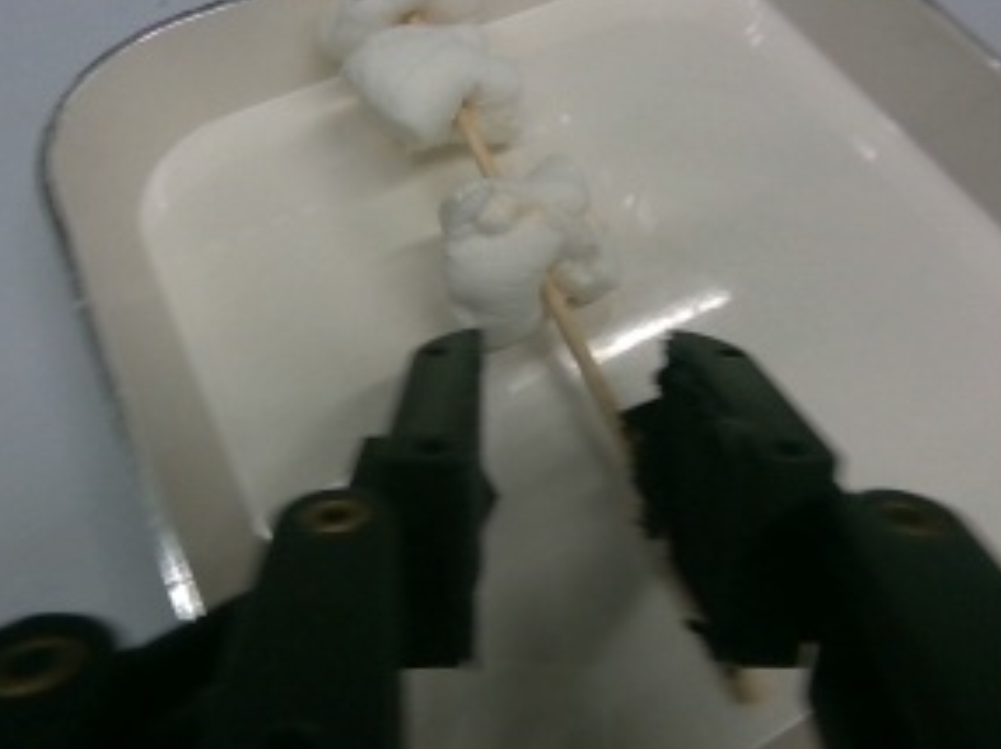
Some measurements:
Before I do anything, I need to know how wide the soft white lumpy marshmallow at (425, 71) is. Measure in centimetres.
About 1.9 cm
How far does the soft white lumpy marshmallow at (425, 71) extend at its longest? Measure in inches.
About 1.1 in
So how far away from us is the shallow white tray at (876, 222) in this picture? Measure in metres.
About 0.136 m
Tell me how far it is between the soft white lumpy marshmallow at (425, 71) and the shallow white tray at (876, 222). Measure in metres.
About 0.083 m
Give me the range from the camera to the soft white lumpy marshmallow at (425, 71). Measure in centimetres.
About 12.1 cm
